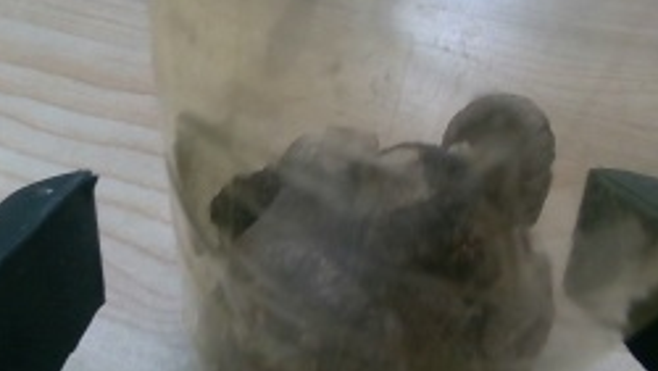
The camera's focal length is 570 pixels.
Checking: how far is pixel (x=1, y=248) from my camera right now? No need to be exact. Tell me briefly. -> Somewhere near 0.07 meters.
What is the depth value of pixel (x=167, y=264)? No need to be exact. Answer in a sentence. -> I'd say 0.13 meters.
How far away does pixel (x=161, y=264) sit from the point where this was shot? No need to be exact. Tell me briefly. -> 0.13 meters from the camera.
Guess how far pixel (x=88, y=111) is from the lens. No need to be exact. Answer in a sentence. -> The depth is 0.16 meters.
Can you tell how far pixel (x=109, y=203) is from the camera? No need to be exact. Tell me briefly. -> 0.14 meters.
What's the z-distance of pixel (x=138, y=201) from the camera? No need to be exact. Tell me briefly. -> Close to 0.14 meters.
From the camera, how far is pixel (x=17, y=248)? No need to be exact. Answer in a sentence. -> The camera is 0.07 meters from pixel (x=17, y=248).
I want to know how far pixel (x=1, y=248) is from pixel (x=88, y=111). No need to be exact. Answer in a sentence. -> That's roughly 0.10 meters.
